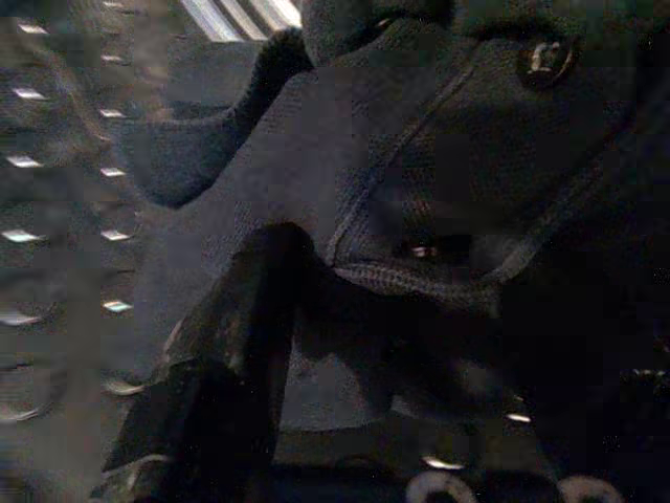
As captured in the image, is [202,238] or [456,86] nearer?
[456,86]

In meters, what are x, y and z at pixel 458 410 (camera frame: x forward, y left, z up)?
(0.100, -0.029, -0.039)

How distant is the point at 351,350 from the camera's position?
0.317 ft

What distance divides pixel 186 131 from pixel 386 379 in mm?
76

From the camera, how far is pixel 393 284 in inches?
3.07

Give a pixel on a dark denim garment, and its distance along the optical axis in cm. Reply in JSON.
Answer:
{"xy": [420, 190], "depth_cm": 7.2}

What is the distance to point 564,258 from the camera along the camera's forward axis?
7.7cm

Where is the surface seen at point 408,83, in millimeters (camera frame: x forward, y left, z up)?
(71, -12, 28)

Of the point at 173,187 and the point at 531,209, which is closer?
the point at 531,209

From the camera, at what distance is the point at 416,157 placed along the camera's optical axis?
71 mm

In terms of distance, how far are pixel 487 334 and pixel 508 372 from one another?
1.5cm

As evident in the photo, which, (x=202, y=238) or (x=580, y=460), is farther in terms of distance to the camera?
(x=202, y=238)

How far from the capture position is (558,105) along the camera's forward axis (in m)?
0.068

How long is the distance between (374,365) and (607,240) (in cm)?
5.4

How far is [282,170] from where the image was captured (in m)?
0.090

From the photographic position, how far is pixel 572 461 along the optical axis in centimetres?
6.1

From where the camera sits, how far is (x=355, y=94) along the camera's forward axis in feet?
0.248

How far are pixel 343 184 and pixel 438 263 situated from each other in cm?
2.3
